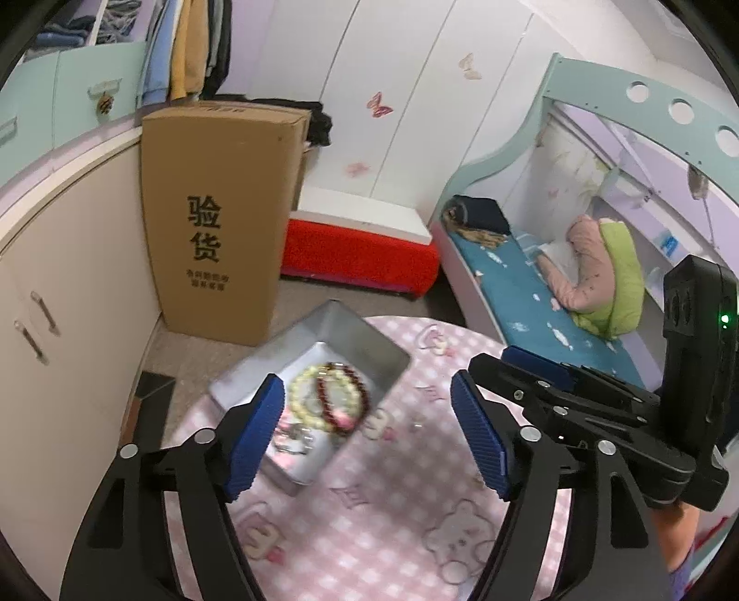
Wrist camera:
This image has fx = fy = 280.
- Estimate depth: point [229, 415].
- Close to 8.3cm.
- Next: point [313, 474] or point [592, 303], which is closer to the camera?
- Point [313, 474] is closer.
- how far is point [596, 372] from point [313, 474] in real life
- 22.7cm or so.
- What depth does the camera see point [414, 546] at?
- It's about 17.7cm away.
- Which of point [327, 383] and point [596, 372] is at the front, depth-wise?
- It's point [596, 372].
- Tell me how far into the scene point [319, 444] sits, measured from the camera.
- Looks like 22.5cm.
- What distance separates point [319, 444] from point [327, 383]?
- I'd say 6.2cm.
